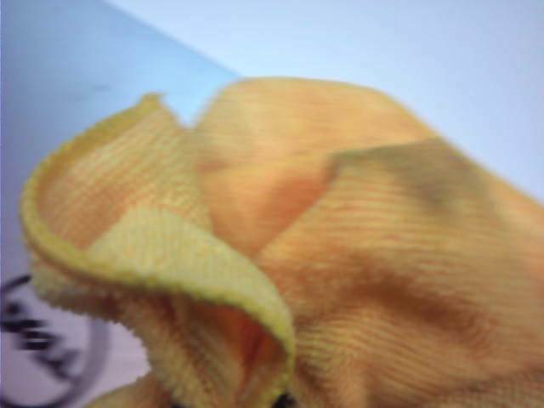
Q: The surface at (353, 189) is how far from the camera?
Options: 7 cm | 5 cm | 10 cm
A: 10 cm
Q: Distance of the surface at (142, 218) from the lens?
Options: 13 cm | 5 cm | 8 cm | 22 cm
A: 8 cm
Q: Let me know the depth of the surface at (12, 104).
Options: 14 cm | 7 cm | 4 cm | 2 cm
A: 14 cm
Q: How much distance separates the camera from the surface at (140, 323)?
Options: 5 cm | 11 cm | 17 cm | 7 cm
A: 7 cm
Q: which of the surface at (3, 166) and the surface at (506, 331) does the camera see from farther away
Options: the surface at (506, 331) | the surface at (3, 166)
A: the surface at (3, 166)
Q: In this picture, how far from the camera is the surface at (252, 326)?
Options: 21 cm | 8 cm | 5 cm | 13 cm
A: 8 cm
